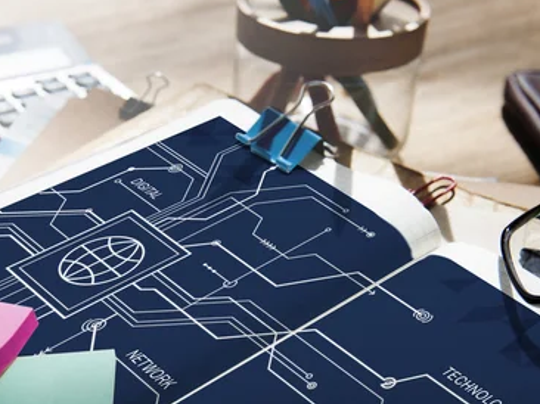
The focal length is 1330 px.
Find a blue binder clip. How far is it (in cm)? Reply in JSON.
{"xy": [285, 131], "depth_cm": 64.9}
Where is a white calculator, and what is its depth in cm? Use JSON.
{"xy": [0, 78], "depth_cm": 76.9}
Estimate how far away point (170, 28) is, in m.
0.896
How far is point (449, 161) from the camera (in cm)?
76.4
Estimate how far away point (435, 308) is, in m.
0.564
